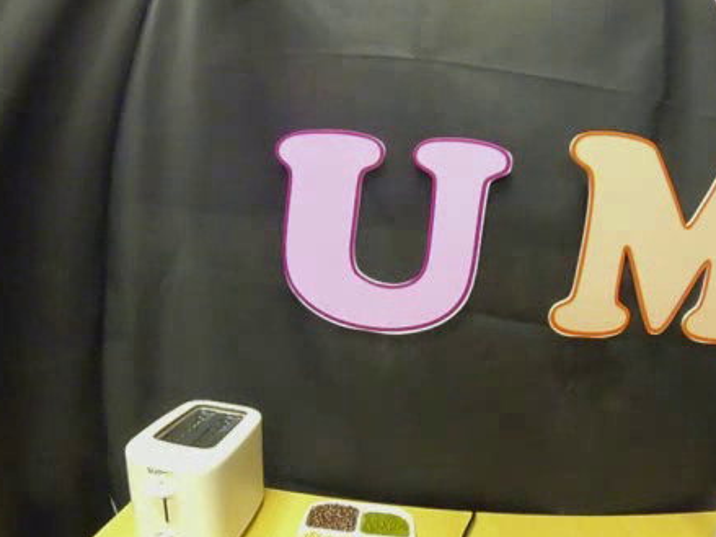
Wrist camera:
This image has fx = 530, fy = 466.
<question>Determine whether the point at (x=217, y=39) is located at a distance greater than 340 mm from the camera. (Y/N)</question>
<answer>Y</answer>
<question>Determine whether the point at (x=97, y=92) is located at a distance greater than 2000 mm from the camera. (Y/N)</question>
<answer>N</answer>
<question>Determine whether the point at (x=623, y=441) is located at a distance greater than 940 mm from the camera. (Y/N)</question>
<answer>N</answer>
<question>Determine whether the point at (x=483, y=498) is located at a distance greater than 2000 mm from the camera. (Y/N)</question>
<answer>N</answer>
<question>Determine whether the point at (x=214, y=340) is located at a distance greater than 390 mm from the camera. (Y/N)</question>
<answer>Y</answer>
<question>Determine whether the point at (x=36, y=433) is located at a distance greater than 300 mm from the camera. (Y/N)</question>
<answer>Y</answer>
